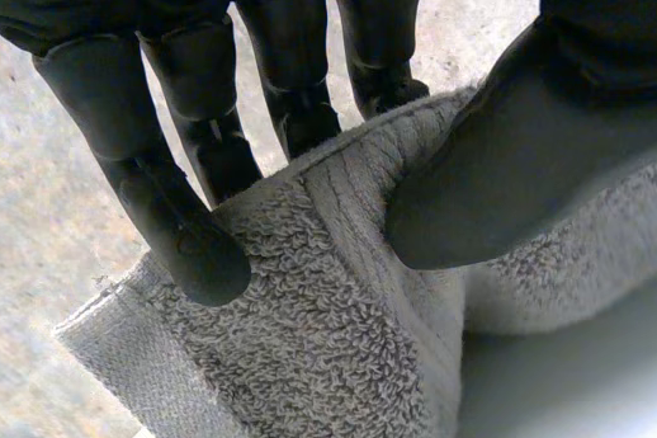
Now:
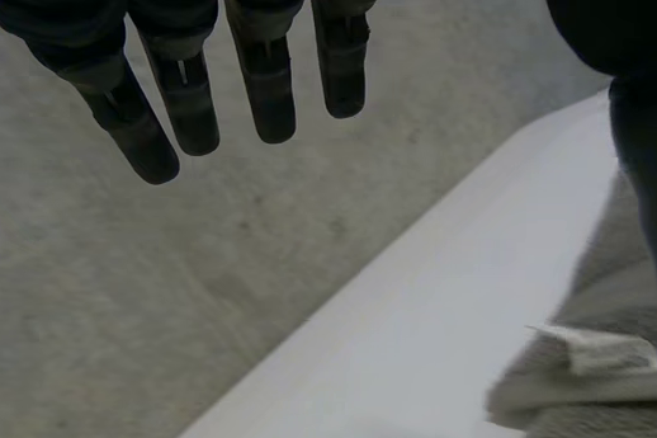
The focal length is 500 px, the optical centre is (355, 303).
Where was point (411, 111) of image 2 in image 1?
out of view
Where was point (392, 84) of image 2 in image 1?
out of view
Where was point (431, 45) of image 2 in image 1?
out of view
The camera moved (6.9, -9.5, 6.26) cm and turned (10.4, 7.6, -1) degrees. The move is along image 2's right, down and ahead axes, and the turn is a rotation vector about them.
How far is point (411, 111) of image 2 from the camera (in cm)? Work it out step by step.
Same point in image 1: out of view, so can't triangulate
Depth by eye ≈ 78.5 cm
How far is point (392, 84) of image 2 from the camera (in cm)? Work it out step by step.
Same point in image 1: out of view, so can't triangulate
Depth by eye ≈ 76.7 cm
